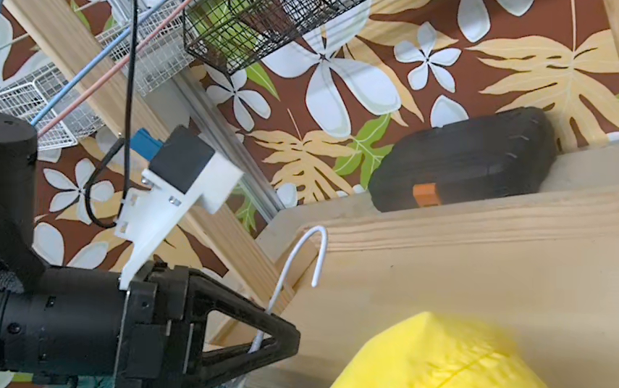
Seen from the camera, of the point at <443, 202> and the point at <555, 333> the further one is the point at <443, 202>.
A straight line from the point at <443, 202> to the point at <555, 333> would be 24.1 centimetres long.
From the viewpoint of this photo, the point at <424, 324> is 26.3 centimetres away.
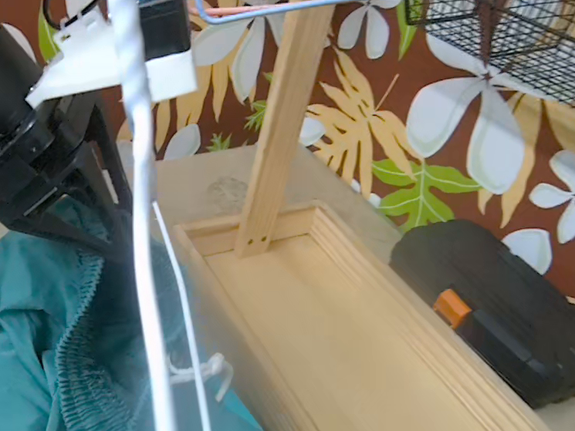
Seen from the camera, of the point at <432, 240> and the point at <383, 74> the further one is the point at <383, 74>.
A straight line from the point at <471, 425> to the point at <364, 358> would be 12.3 centimetres long.
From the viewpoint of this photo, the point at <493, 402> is 58.1 centimetres away.
